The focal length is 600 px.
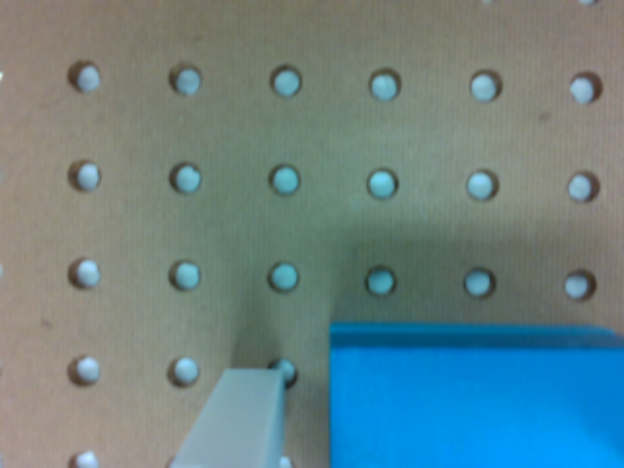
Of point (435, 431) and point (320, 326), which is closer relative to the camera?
point (435, 431)

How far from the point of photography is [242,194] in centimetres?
15.0

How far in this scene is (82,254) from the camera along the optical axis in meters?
0.150

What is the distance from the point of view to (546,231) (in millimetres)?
150

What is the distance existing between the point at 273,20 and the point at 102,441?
0.372 feet

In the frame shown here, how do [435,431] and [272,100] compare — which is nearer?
[435,431]

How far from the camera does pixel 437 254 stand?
0.150 metres

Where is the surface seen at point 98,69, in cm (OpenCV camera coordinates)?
(-5.3, -4.0, 14.9)

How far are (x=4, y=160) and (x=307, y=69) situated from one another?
0.078 meters

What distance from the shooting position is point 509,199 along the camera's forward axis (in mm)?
150

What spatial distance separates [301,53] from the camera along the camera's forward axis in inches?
5.86

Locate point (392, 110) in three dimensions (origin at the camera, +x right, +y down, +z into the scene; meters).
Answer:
(0.020, -0.030, 0.149)

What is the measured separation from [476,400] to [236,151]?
80 mm

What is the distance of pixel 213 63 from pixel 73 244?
57mm

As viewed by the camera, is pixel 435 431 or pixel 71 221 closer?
pixel 435 431

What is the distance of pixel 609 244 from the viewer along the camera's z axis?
0.151m

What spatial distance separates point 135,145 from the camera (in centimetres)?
14.9

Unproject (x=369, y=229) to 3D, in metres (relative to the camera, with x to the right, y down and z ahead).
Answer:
(0.014, -0.001, 0.150)

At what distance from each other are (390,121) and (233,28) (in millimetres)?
45

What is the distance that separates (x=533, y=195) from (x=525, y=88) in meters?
0.027

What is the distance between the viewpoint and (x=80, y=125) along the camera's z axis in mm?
149
